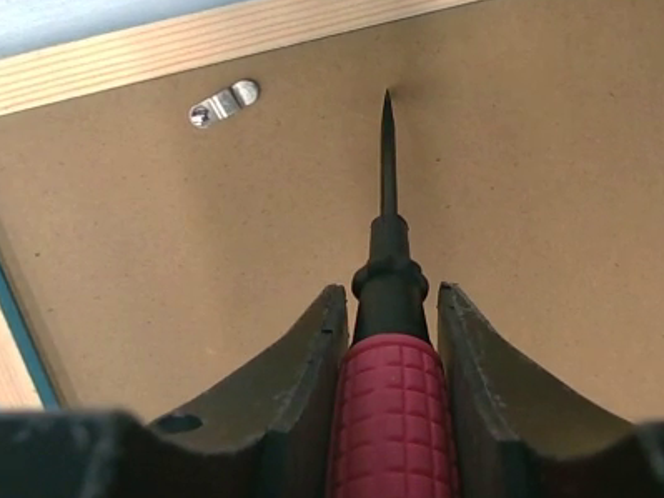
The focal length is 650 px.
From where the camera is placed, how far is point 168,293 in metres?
0.23

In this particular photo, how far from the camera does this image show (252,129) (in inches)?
8.42

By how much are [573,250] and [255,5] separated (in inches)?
5.45

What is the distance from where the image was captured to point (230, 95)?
210 mm

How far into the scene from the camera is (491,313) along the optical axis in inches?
9.33

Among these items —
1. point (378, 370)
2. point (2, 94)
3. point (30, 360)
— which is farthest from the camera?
point (30, 360)

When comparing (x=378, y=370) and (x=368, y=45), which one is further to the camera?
(x=368, y=45)

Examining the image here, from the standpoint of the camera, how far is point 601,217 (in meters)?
0.23

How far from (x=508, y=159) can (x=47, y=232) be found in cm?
15.5

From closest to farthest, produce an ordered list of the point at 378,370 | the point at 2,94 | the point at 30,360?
the point at 378,370 < the point at 2,94 < the point at 30,360

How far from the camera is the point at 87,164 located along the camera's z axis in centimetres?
21.4

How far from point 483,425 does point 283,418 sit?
0.077ft

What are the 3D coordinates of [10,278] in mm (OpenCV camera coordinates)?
(-104, 9, 223)

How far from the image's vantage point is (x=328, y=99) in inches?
8.35

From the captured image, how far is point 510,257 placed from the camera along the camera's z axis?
231mm

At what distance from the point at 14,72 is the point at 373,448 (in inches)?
6.40

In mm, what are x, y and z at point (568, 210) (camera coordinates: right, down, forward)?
(85, -14, 227)

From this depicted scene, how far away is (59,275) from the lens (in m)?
0.23

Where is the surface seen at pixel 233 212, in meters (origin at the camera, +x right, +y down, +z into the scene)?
(-0.032, -0.012, 0.222)

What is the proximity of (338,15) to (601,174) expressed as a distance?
0.11 m

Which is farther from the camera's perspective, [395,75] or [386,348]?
[395,75]

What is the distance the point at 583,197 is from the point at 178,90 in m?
0.14
